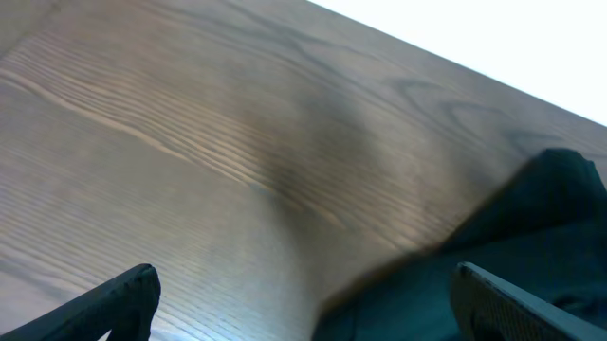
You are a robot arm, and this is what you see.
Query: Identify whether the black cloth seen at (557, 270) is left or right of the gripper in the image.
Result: It's right for the black cloth seen at (557, 270).
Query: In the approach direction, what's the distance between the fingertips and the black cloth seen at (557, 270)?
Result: Around 19.7 cm to go.
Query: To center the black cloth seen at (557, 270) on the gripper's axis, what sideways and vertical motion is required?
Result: Move 29.1 cm right and 18.7 cm down.
